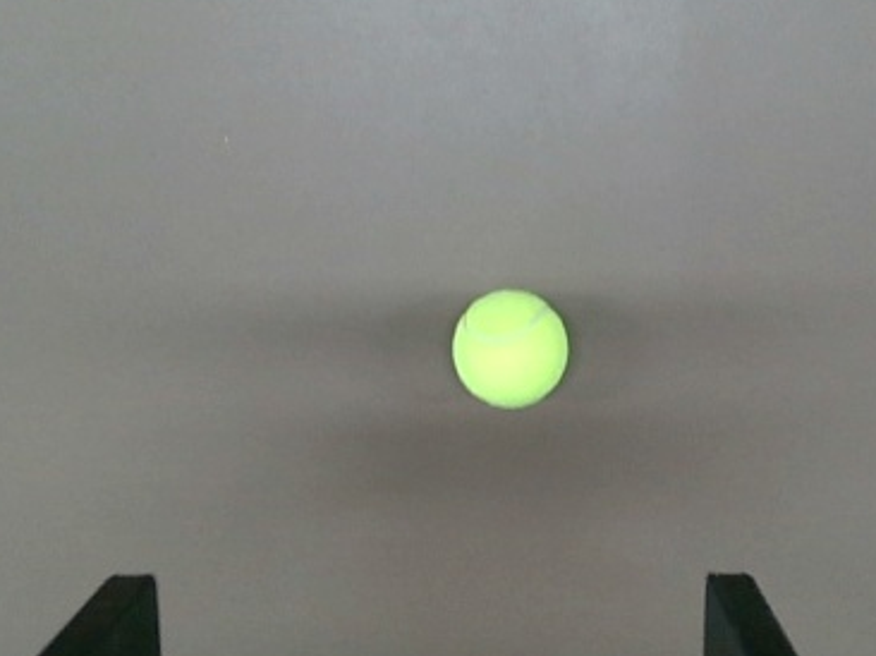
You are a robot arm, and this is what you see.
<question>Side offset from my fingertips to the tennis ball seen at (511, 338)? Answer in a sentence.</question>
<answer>I'd say 19 mm right.</answer>
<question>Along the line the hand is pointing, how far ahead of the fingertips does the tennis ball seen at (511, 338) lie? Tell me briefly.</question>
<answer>About 331 mm, forward only.</answer>
